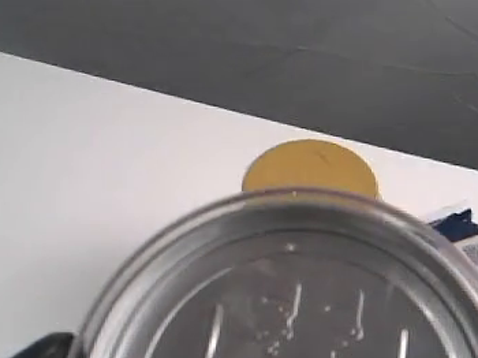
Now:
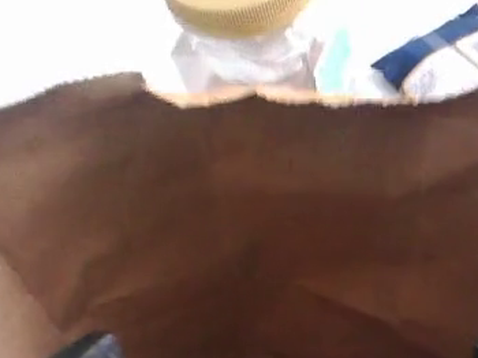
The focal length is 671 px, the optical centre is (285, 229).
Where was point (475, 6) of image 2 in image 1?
[469, 210]
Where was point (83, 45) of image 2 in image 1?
[116, 168]
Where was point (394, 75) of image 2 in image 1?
hidden
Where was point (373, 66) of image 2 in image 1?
hidden
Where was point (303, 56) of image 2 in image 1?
hidden
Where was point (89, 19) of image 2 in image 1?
[122, 142]
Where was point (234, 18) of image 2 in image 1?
hidden
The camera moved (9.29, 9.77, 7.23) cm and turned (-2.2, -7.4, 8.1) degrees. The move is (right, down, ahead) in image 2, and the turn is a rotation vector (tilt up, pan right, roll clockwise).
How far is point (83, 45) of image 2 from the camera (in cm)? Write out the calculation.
Same point in image 1: (116, 168)
Lens distortion: small
With the camera's turn undone = (116, 168) rotated by (2.2, 7.4, -8.1) degrees = (197, 162)
Shift in y = 162 - 45 = 117 px
Pixels from centre = 162 - 229 = -67 px
Depth = (focal length · move down - pixels from centre · move ahead) / shift = (671 · 9.77 - (-67) · 7.23) / 117 = (6555.67 - (-484.41)) / 117 = 7040.08 / 117 = 60.2 cm
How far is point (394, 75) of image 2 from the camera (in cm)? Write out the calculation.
Same point in image 1: hidden, so can't triangulate
Depth by eye ≈ 49.8 cm
